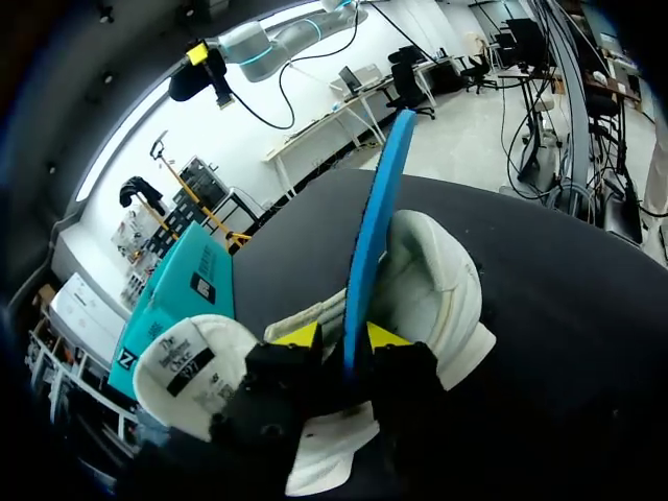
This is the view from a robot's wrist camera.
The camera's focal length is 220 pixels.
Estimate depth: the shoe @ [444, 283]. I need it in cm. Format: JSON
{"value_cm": 10.1}
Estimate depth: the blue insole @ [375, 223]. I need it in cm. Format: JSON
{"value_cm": 9.0}
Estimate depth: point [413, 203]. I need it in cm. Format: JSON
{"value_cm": 30.9}
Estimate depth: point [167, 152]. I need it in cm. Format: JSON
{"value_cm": 199.8}
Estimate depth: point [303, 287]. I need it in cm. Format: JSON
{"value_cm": 31.4}
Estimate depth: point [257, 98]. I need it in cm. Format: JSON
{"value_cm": 229.9}
